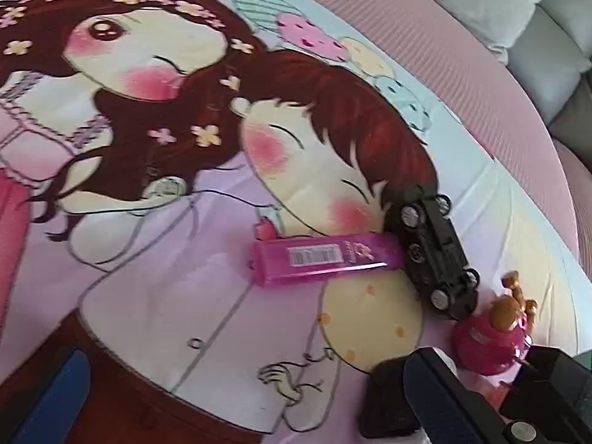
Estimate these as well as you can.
Counting objects from the left edge of the photo, would the black toy car be counted before the pink toy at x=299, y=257?
[a] yes
[b] no
[b]
Sharing only one half of the picture, right or left, which half would mostly show the black toy car?
[a] right
[b] left
[a]
